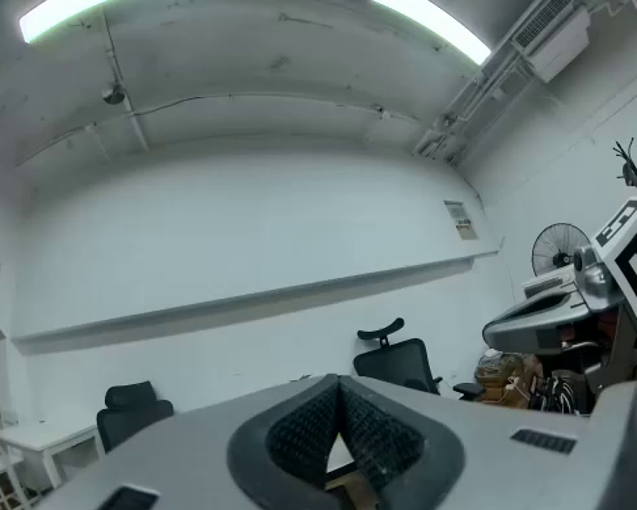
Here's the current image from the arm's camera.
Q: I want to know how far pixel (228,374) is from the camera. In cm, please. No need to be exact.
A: 107
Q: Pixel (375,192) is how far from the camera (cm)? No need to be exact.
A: 183
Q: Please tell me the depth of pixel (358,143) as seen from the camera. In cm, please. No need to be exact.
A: 213
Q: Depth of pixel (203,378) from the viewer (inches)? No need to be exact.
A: 40
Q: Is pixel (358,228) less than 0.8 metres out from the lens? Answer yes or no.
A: no
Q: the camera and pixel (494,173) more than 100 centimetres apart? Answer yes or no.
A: yes
